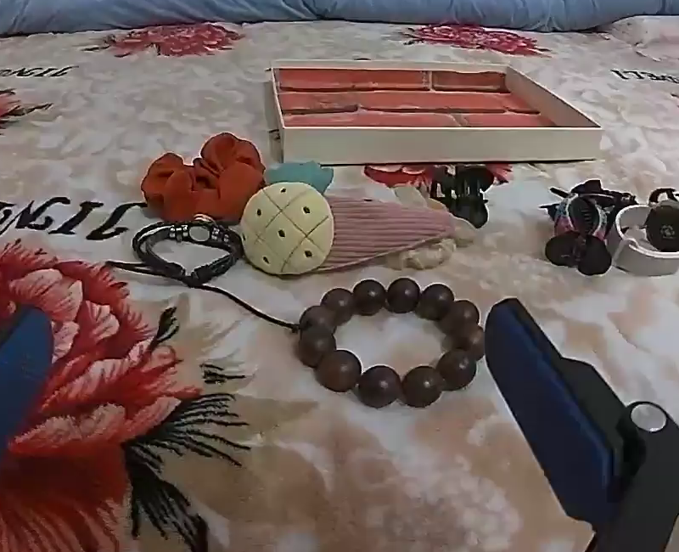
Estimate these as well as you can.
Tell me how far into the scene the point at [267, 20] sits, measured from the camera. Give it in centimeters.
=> 97.5 cm
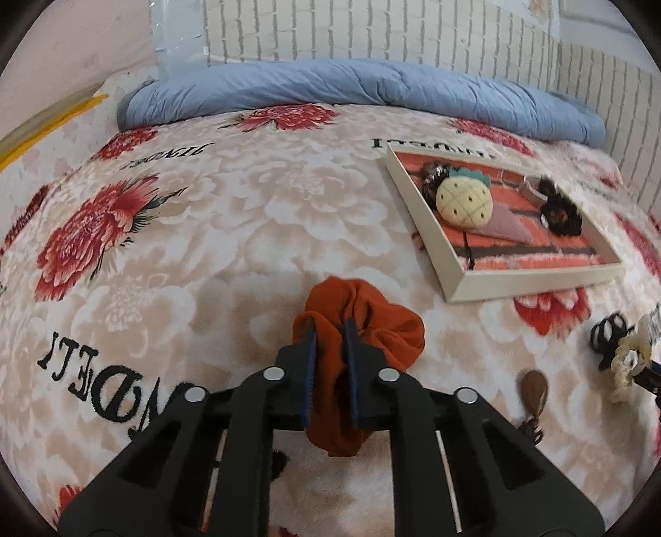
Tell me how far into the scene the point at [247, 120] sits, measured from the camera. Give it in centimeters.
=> 53.8 cm
